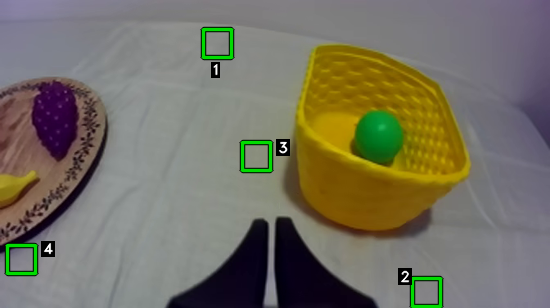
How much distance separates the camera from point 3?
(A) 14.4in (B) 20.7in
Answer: A
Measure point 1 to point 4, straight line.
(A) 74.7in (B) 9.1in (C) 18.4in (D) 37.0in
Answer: C
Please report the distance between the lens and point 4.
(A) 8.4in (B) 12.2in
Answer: A
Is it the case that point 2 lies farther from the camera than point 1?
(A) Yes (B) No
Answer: B
